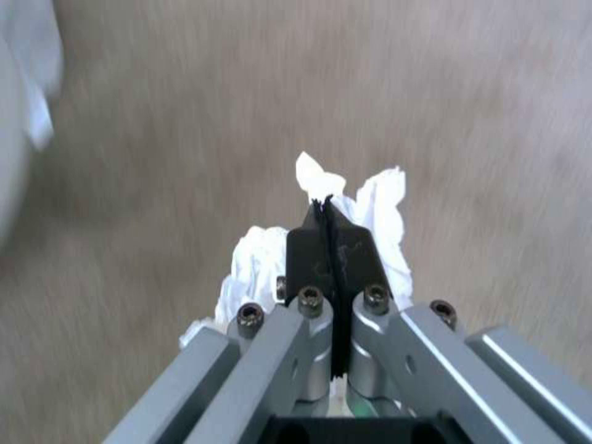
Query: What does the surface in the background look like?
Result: A plain, blurry brownish floor, perhaps carpet
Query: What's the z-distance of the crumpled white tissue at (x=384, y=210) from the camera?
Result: approx. 139 mm
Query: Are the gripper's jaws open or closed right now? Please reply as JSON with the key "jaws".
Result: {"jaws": "closed"}
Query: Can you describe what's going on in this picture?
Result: A gripper with grey metal arms and black fingertips points away from the camera, with crumpled white material, like tissue or paper, around its tips. Behind it is a blurry brownish surface, and part of something whitish shows at the upper left edge.
